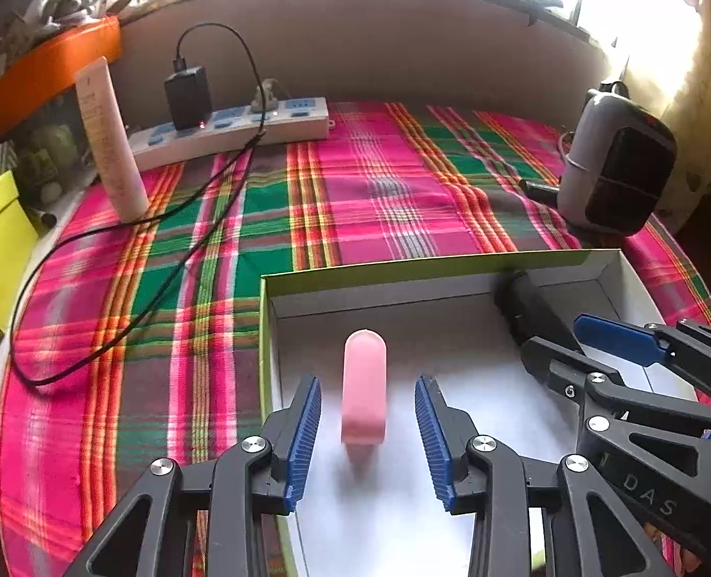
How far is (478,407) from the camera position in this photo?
0.139m

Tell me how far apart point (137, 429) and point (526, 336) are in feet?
0.698

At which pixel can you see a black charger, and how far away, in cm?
(189, 95), 25.3 cm

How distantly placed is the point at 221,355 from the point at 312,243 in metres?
0.093

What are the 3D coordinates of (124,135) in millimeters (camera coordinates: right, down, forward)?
(-182, -122, 176)

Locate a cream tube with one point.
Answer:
[110, 141]

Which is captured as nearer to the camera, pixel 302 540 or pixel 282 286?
pixel 302 540

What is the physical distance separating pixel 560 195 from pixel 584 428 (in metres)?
0.234

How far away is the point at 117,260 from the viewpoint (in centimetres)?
19.4

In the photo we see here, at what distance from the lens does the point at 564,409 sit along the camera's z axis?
0.136 meters

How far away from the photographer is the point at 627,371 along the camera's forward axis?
14.8cm

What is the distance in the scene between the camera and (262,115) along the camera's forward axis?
0.273 metres

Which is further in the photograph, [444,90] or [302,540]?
[444,90]

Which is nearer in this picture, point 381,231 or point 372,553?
point 372,553

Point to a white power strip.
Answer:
(230, 128)

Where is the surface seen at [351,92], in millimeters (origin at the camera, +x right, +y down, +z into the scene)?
(-9, -313, 432)

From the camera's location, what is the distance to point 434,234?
0.214 meters

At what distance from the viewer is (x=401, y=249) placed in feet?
0.662

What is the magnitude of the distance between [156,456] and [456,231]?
0.774ft

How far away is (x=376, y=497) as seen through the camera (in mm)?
113
